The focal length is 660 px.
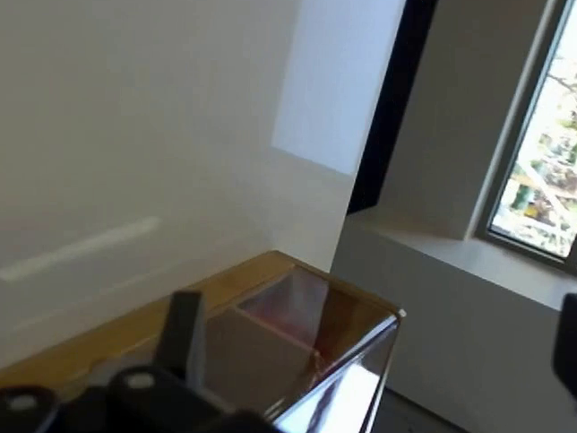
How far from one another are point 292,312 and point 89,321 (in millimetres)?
113

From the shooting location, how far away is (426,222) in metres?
2.455

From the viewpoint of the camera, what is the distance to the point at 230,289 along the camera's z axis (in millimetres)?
356

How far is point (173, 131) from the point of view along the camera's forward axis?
0.294 m

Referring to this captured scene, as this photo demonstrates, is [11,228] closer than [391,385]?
Yes

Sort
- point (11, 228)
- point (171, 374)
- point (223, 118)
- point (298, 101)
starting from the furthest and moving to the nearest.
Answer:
1. point (298, 101)
2. point (223, 118)
3. point (11, 228)
4. point (171, 374)

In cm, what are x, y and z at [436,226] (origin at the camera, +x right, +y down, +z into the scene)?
(53.9, 3.7, 243.5)

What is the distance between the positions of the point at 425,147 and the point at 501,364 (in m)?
0.797

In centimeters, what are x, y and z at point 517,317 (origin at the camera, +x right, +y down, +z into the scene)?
(73.6, 32.8, 215.3)

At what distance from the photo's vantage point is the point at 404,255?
91.67 inches

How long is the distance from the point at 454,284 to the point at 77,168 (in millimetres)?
2113

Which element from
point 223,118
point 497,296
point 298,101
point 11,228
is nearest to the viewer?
point 11,228

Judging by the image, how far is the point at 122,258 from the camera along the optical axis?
11.68 inches

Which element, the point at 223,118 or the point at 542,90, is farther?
the point at 542,90

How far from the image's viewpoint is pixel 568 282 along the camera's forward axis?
2299 millimetres

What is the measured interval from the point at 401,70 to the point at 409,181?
402 mm

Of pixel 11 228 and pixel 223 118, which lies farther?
pixel 223 118

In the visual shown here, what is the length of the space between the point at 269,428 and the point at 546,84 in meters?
2.439

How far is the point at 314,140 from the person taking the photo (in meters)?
0.412

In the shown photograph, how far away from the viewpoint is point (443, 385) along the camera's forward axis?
2.347 meters

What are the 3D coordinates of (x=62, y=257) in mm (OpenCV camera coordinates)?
(-93, 17, 264)

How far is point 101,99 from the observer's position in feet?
0.824

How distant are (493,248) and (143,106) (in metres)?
2.313
